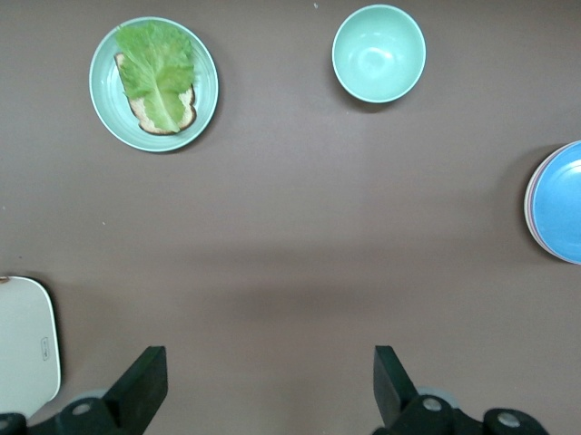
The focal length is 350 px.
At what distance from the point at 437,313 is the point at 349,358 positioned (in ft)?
0.563

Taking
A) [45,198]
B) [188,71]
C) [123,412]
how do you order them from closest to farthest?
1. [123,412]
2. [188,71]
3. [45,198]

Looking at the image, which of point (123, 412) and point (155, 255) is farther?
point (155, 255)

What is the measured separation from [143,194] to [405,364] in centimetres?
54.1

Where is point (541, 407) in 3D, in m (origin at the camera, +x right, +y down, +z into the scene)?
(0.446, 0.335, 0.628)

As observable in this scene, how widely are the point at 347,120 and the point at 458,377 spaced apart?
1.617ft

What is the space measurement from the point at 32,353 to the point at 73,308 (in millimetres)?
88

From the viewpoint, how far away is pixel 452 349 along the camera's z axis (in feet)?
2.023

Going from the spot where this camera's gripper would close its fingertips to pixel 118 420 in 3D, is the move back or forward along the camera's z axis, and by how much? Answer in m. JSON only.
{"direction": "back", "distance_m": 0.054}

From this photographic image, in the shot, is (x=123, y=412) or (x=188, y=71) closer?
(x=123, y=412)

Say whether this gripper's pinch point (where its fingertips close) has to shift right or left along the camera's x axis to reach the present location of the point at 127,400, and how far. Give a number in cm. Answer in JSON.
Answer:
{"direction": "left", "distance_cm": 4.5}

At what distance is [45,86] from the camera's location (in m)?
0.565

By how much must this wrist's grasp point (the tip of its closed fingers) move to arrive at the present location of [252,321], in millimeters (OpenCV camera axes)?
(-60, 112, 449)

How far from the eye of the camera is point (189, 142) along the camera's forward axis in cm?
57.4

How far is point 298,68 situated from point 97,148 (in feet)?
1.160

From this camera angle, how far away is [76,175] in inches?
22.97

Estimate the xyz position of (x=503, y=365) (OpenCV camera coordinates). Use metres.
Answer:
(0.374, 0.257, 0.620)

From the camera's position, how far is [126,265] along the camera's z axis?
0.603 meters

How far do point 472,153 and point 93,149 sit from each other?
0.623m

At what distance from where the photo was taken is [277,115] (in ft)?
1.859

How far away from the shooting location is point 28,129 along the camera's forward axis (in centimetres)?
57.4

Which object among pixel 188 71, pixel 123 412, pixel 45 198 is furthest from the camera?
pixel 45 198

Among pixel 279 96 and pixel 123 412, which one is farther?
pixel 279 96

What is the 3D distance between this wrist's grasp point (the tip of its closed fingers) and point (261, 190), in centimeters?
43.5

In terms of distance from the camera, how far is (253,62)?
1.826 ft

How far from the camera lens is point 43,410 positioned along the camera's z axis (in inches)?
25.28

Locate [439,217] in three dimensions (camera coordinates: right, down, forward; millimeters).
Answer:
(245, -6, 586)
